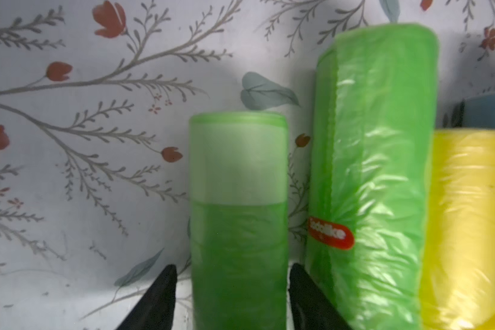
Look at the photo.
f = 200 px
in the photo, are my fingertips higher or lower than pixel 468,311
higher

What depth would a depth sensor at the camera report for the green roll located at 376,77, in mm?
71 mm

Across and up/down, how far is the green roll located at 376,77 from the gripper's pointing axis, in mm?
52 mm to the right and 80 mm up

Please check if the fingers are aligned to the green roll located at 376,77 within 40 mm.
no

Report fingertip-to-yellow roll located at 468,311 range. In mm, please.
97 mm

